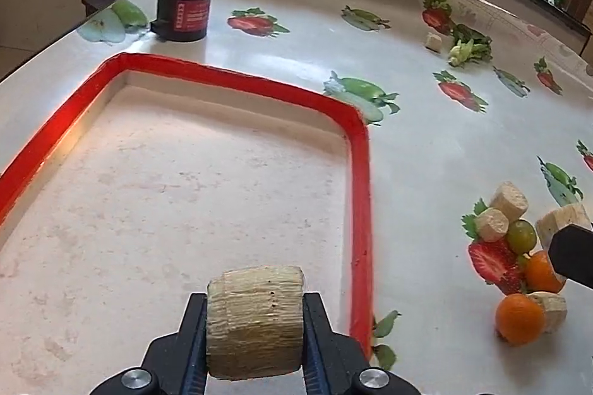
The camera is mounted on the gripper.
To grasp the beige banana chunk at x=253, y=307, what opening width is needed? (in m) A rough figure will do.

Best guess: 0.03 meters.

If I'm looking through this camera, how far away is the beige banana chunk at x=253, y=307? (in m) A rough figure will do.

0.11 meters.

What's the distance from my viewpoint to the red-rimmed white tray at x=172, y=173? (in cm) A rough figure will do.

About 25 centimeters from the camera.

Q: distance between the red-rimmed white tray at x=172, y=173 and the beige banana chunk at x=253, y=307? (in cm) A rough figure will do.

It comes to 16 centimeters.

